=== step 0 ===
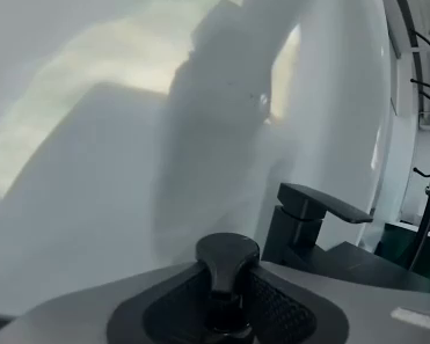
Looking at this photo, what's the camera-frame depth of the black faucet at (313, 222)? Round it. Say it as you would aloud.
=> six inches
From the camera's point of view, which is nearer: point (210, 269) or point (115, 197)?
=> point (210, 269)
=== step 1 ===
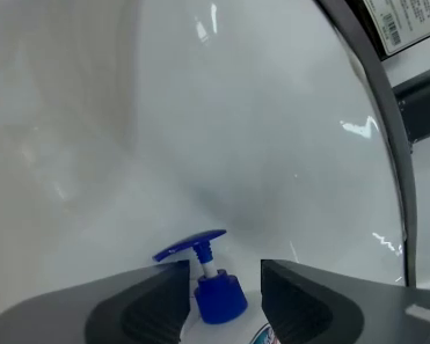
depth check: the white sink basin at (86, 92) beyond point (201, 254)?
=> no
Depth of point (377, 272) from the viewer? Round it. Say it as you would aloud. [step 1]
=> five inches
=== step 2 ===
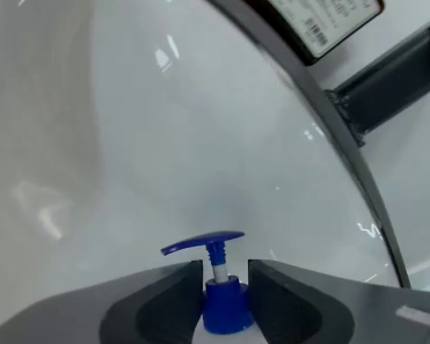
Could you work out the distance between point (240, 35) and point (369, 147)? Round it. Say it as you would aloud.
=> nine inches
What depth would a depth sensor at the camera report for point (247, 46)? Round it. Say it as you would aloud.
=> three inches
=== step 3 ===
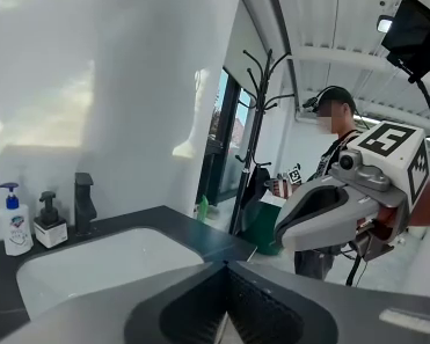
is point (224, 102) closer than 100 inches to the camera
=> yes
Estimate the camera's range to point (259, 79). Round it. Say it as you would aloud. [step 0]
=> seven inches
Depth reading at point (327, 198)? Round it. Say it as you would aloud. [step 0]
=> six inches
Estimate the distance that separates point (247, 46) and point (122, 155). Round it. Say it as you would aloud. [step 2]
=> four inches
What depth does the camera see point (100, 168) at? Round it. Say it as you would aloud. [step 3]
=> twenty inches
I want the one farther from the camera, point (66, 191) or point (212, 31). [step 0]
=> point (212, 31)
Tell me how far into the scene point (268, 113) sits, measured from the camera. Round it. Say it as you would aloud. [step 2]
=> four inches
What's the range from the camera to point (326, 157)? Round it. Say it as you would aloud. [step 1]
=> four inches
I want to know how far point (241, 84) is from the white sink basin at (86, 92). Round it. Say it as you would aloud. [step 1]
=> three inches
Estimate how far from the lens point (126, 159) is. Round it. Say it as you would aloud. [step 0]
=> five inches
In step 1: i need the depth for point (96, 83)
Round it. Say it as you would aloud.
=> three inches
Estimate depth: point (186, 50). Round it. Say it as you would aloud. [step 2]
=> three inches
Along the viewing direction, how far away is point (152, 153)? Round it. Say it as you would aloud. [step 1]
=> four inches
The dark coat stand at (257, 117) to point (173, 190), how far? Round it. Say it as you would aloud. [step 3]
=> twenty-four inches
